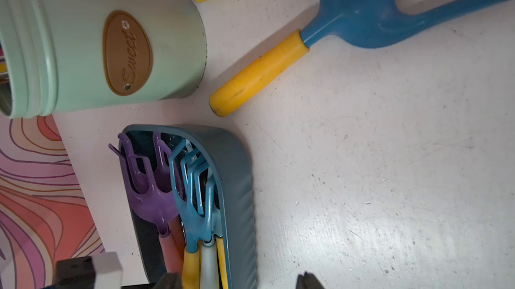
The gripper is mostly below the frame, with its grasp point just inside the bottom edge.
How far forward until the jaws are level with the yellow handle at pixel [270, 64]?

130 mm

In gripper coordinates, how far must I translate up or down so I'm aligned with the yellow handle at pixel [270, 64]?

69 mm up

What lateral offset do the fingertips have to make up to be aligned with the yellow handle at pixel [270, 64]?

19 mm right

